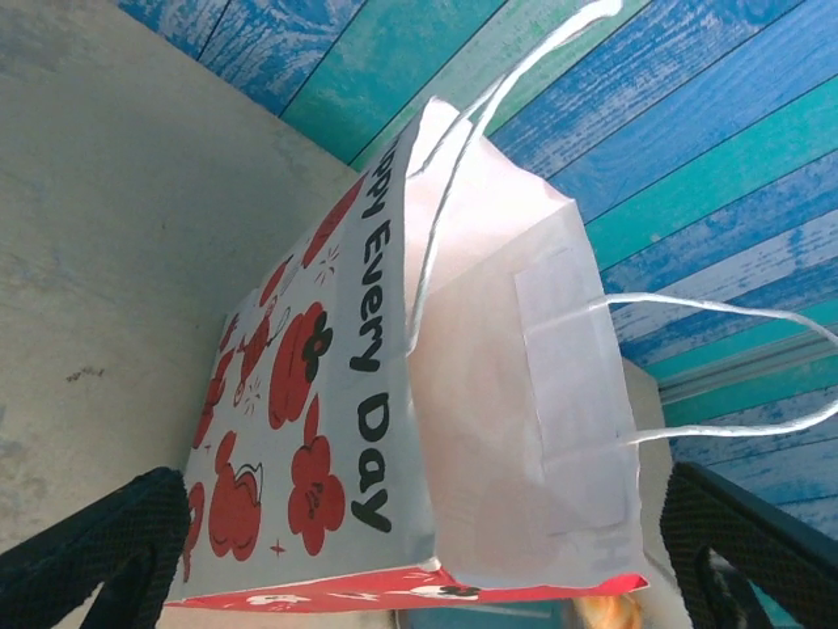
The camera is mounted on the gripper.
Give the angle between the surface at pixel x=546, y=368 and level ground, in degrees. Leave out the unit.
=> 88
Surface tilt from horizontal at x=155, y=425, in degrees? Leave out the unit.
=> 0
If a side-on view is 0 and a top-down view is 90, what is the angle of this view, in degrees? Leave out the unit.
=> 40
